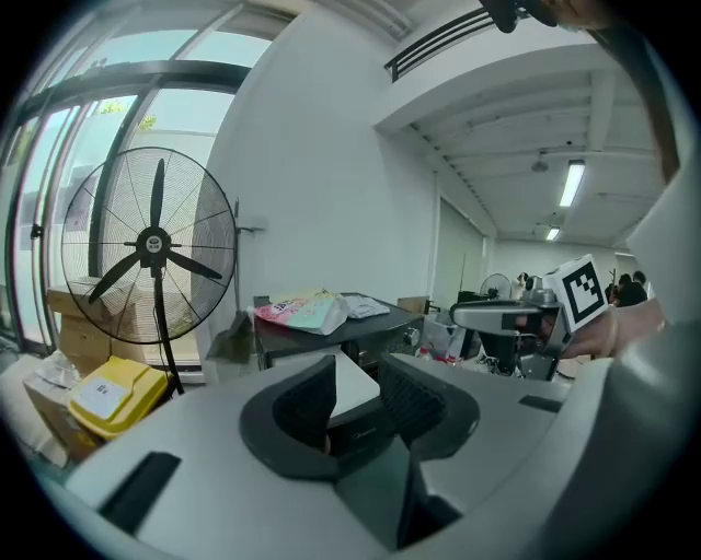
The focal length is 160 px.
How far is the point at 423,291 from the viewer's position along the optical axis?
2022 millimetres

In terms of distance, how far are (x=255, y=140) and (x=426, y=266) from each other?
82.65 inches

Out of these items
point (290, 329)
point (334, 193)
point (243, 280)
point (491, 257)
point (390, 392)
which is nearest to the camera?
point (390, 392)

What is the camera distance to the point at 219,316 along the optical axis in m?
0.77

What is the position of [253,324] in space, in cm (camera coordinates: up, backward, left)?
(-28.8, -91.4, 60.8)

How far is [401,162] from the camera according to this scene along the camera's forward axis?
150.1cm

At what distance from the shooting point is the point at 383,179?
138.4 cm

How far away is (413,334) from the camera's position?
0.57m

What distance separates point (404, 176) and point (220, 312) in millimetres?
1978

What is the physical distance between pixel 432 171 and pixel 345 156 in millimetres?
1456

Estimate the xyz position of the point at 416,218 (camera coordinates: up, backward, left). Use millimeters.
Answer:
(682, -1756, -737)

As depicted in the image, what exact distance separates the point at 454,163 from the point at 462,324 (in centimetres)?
279.8

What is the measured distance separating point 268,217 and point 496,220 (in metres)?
5.48

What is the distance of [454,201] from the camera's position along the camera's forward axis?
8.127 feet

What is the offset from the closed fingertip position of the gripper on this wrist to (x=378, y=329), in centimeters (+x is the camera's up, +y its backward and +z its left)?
(-10.3, -36.8, -7.1)

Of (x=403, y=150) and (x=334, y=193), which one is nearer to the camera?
(x=334, y=193)

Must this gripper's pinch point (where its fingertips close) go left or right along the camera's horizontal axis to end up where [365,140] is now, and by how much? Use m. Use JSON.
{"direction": "right", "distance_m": 0.107}

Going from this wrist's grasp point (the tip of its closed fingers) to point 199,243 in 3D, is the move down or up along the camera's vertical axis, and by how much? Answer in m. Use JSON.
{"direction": "up", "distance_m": 0.213}

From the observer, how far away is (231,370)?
0.69m

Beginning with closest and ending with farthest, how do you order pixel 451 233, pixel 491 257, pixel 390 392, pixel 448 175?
pixel 390 392, pixel 448 175, pixel 451 233, pixel 491 257

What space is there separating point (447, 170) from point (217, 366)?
127.14 inches

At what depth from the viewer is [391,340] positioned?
1.659 feet

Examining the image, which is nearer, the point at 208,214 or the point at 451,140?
the point at 208,214

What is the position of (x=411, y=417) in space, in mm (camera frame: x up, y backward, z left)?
(-69, -65, -29)

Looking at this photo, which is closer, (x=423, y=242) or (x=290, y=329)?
(x=290, y=329)

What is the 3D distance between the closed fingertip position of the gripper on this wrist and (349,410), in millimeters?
215

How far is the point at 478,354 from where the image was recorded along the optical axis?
86.85 inches
